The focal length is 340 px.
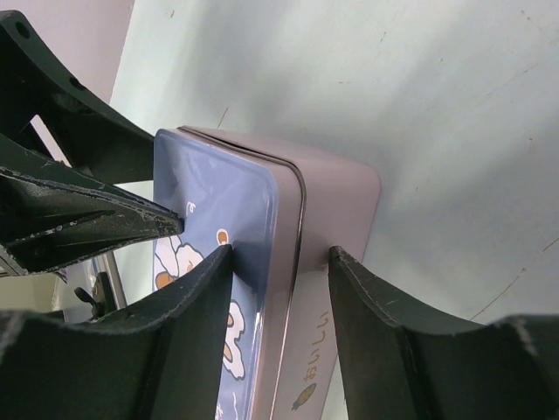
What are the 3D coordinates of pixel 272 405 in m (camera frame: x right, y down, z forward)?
(-0.005, 0.089, 0.156)

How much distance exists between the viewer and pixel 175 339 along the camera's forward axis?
70mm

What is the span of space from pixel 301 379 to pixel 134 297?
35.3 cm

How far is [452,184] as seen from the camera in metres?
0.145

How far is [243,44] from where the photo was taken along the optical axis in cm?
25.3

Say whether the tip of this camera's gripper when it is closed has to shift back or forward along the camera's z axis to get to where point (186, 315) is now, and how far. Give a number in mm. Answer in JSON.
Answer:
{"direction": "back", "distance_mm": 71}

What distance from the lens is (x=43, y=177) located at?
0.495 ft

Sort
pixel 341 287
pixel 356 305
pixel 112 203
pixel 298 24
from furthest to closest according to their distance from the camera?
1. pixel 298 24
2. pixel 112 203
3. pixel 341 287
4. pixel 356 305

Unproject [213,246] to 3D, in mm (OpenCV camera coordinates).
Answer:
(-33, 16, 163)

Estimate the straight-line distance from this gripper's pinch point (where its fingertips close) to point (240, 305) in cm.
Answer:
3.0

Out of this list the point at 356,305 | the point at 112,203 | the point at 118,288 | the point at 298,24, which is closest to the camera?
the point at 356,305

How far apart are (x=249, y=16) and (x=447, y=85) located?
16.5 centimetres

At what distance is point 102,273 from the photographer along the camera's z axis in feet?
1.684

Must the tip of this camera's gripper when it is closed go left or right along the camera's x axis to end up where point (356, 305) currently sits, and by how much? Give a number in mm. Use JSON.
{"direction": "right", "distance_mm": 21}

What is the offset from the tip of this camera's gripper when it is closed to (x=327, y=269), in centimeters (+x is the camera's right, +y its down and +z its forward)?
(2.2, 0.9, 0.9)

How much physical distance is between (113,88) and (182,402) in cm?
53.1

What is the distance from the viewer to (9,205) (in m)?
0.154

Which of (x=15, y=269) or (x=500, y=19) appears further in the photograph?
(x=15, y=269)

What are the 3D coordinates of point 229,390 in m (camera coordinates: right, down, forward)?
(-0.026, 0.087, 0.165)

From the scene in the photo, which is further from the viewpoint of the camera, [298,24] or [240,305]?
[298,24]

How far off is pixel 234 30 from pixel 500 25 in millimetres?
192

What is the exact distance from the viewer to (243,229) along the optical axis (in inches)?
5.64

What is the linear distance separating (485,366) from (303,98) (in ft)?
0.626

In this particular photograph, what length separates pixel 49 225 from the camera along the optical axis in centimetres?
16.7

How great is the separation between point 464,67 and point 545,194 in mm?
60

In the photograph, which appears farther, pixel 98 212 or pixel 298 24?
pixel 298 24

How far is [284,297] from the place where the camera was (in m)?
0.143
